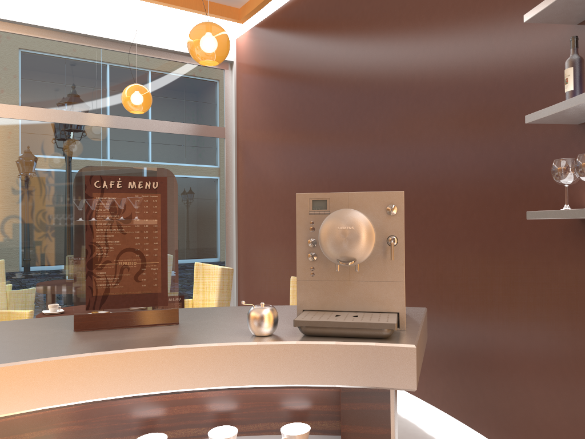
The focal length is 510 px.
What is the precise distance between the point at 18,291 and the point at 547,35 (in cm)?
527

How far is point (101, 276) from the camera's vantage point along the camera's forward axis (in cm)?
129

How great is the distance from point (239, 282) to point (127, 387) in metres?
5.53

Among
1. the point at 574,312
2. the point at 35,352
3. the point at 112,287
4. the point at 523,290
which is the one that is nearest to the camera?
the point at 35,352

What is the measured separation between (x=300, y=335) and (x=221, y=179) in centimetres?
554

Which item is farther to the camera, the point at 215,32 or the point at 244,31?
the point at 244,31

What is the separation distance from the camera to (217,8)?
602 cm

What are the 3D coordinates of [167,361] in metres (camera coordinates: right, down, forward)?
(-0.27, 0.31, 1.09)

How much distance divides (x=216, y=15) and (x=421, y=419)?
4900 millimetres

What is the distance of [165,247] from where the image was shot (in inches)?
53.0

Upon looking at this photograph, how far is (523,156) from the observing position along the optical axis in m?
2.65

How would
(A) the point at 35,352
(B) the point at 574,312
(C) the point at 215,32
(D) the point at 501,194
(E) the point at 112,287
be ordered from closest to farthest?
(A) the point at 35,352
(E) the point at 112,287
(B) the point at 574,312
(D) the point at 501,194
(C) the point at 215,32

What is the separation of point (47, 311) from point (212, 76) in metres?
3.71

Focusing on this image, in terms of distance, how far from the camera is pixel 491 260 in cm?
292

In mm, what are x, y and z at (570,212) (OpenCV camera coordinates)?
(1060, -25, 1931)

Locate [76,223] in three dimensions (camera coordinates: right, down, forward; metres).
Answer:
(-0.54, 0.01, 1.28)

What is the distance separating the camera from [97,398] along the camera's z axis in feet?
3.42

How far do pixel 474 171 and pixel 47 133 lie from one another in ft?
14.8

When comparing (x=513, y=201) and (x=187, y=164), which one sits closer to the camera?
(x=513, y=201)

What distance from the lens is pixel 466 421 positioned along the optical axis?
3.16 meters

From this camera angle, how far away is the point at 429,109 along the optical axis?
353cm

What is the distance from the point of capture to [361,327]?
113 centimetres

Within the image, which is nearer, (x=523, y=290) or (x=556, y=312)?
(x=556, y=312)
